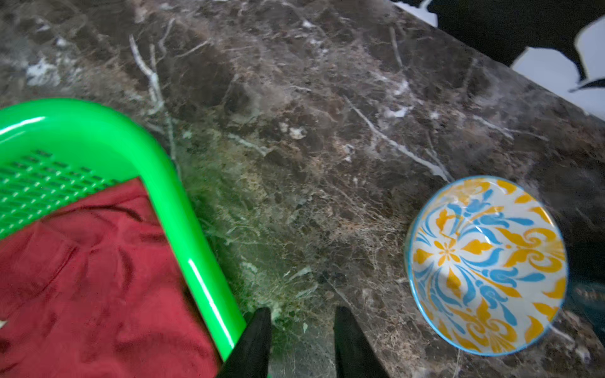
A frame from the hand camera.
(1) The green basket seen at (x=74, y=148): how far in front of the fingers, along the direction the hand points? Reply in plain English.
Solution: Counting only the direction the gripper points, the green basket seen at (x=74, y=148) is ahead of the jaw tips by 77 millimetres.
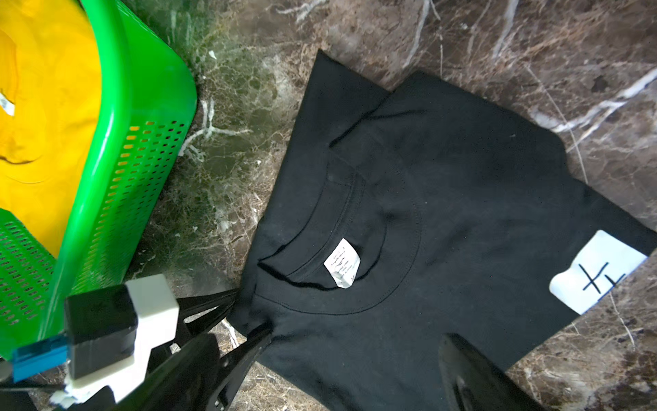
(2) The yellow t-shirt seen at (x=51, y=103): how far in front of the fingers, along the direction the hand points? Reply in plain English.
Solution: Counting only the direction the gripper points, the yellow t-shirt seen at (x=51, y=103) is ahead of the jaw tips by 163 millimetres.
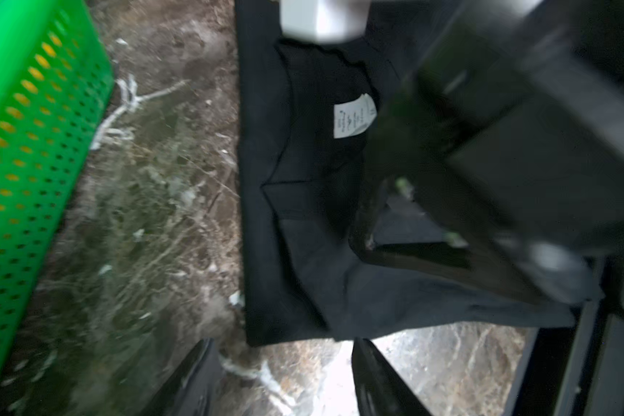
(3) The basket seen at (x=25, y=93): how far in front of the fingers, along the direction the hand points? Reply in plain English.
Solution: Counting only the direction the gripper points, the basket seen at (x=25, y=93) is ahead of the jaw tips by 75 millimetres.
